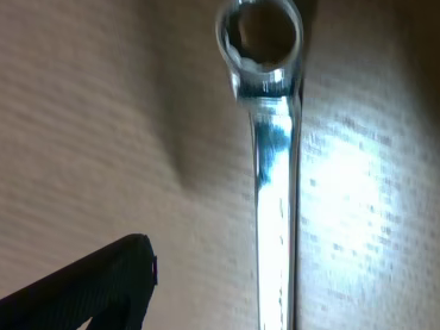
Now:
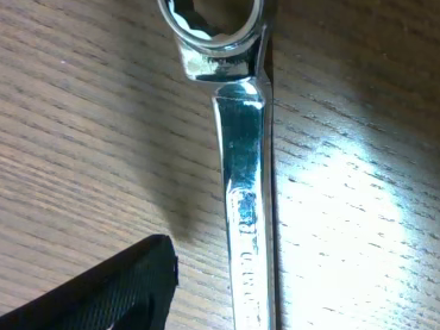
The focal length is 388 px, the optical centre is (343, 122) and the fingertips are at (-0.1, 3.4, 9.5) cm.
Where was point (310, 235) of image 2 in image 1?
[327, 230]
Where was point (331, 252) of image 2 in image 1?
[344, 246]
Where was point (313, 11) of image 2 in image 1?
[338, 46]
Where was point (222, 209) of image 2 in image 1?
[252, 206]
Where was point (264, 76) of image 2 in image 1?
[297, 96]
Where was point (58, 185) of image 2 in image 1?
[107, 182]
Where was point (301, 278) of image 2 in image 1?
[317, 266]
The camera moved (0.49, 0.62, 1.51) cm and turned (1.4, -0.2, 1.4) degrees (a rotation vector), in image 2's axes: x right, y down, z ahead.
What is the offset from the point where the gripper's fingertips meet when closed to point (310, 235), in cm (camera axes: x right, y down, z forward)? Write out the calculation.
In image 1: (327, 230)
Lens distortion: small
Corrected for the turn = (327, 230) rotated by (-1.4, 0.2, -1.4) degrees = (331, 241)
Parallax in x = 331 − 310 = 21 px
Pixels from centre = 331 − 343 = -12 px
Depth = (focal length × move right − pixels from centre × move ahead) / parallax = (388 × 0.49 − (-12) × 1.51) / 21 = (190.12 − (-18.12)) / 21 = 208.24 / 21 = 9.9 cm
Right of the camera = (x − centre x) × depth / focal length = (310 − 343) × 9.9 / 388 = -0.8 cm
Down from the camera = (y − centre y) × depth / focal length = (235 − 122) × 9.9 / 388 = 2.9 cm
From the fingertips = (right, down, depth) − fingertips = (-0.8, 2.9, 9.9) − (-0.1, 3.4, 9.5) = (-0.7, -0.5, 0.4) cm
Between the fingers? maybe
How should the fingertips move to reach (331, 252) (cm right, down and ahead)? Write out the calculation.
In image 1: (344, 246)
Lens distortion: small
Corrected for the turn = (344, 246) rotated by (-1.4, 0.2, -1.4) degrees = (349, 256)
Parallax in x = 349 − 331 = 18 px
Pixels from centre = 349 − 343 = 6 px
Depth = (focal length × move right − pixels from centre × move ahead) / parallax = (388 × 0.49 − 6 × 1.51) / 18 = (190.12 − 9.06) / 18 = 181.06 / 18 = 10.1 cm
Right of the camera = (x − centre x) × depth / focal length = (331 − 343) × 10.1 / 388 = -0.3 cm
Down from the camera = (y − centre y) × depth / focal length = (252 − 122) × 10.1 / 388 = 3.4 cm
From the fingertips = (right, down, depth) − fingertips = (-0.3, 3.4, 10.1) − (-0.1, 3.4, 9.5) = (-0.2, 0.0, 0.6) cm
Between the fingers? yes
